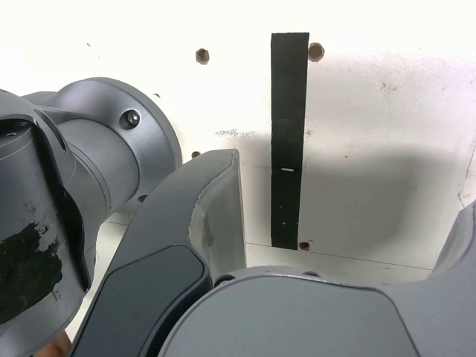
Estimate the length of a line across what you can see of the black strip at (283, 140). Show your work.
Physical span ≈ 1.9 cm
Edge pixels: (271, 140), (303, 141)
Span in the image = √((303 − 271)² + (141 − 140)²) = 32 px
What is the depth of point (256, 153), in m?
0.191
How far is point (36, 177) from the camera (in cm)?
12.3
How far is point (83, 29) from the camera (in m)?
0.180
